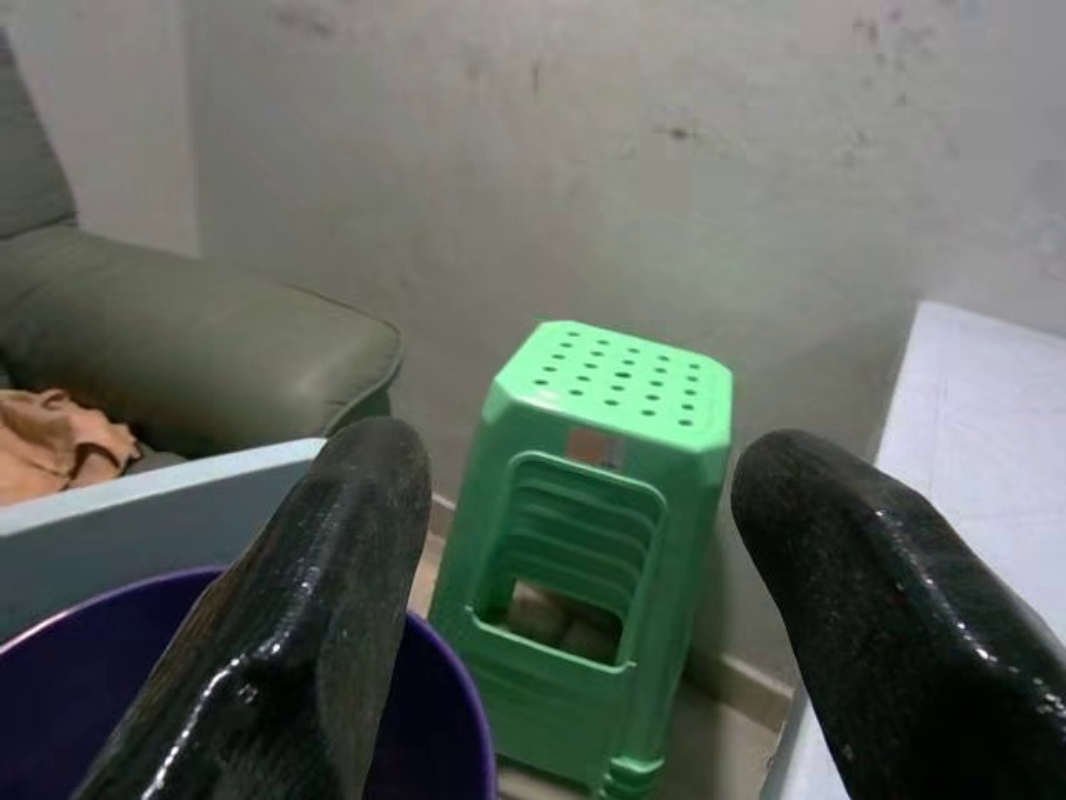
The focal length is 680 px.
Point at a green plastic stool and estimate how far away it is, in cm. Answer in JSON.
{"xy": [607, 415], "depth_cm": 70.2}
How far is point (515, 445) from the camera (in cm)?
72.5
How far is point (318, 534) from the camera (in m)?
0.067
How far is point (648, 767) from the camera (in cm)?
82.7
